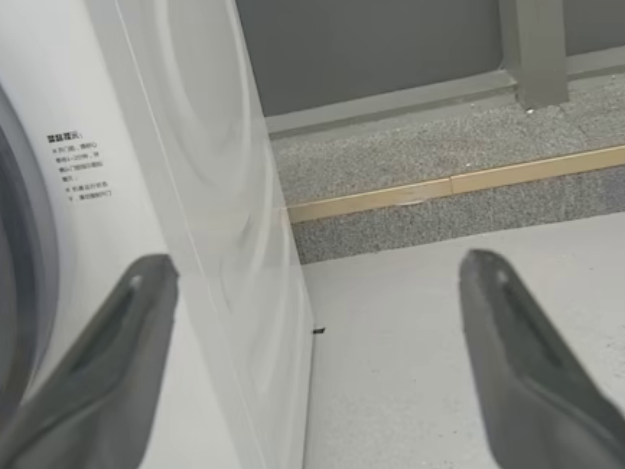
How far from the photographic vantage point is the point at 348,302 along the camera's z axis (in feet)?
3.626

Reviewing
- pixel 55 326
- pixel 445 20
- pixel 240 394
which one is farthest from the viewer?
pixel 445 20

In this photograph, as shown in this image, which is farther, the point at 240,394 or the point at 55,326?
the point at 240,394

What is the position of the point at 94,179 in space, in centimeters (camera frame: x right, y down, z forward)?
(-14.4, -3.6, 46.6)

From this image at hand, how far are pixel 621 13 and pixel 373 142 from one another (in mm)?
583

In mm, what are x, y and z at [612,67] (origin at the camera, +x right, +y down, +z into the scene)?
(608, -339, 1418)

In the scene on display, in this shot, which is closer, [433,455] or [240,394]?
[240,394]

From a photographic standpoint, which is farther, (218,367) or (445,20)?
(445,20)

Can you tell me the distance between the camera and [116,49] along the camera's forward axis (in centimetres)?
44.6

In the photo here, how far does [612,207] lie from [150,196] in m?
0.921

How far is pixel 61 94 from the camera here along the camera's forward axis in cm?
43.9

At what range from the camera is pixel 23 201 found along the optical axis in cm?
44.3

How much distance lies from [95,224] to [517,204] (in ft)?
2.784

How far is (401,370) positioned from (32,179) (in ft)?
1.993

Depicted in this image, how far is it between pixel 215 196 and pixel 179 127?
0.084 metres

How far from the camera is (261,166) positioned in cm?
83.1

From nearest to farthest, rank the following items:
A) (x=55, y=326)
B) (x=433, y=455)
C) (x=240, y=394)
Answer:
(x=55, y=326) → (x=240, y=394) → (x=433, y=455)

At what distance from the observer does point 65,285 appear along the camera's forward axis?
1.656ft

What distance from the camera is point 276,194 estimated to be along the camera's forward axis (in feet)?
2.900

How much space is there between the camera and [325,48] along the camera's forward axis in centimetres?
135.8

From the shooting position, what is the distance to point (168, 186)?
19.91 inches

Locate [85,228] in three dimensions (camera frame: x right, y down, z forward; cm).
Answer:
(-15.4, -0.4, 48.3)

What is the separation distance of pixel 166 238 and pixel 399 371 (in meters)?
0.530
